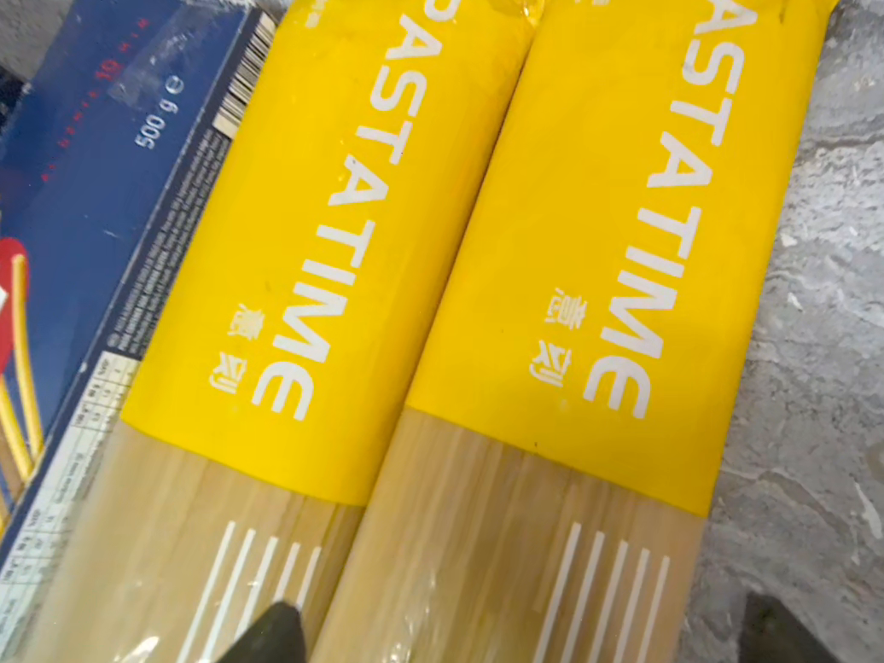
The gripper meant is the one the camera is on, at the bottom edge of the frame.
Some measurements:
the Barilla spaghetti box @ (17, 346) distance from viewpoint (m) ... 0.156
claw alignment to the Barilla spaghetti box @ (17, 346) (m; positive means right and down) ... (-0.139, -0.010)
